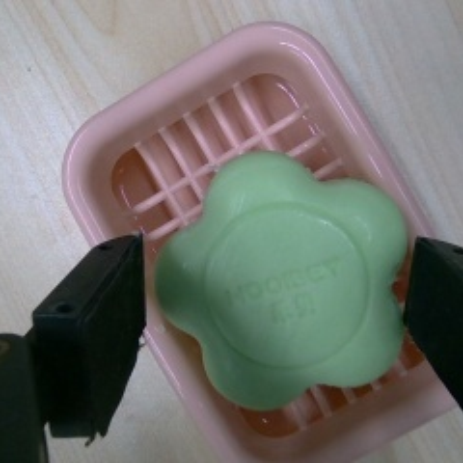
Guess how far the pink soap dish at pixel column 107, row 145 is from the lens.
approximately 0.115 m
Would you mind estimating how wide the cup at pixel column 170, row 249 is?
not in view
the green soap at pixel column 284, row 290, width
approximately 0.053 m
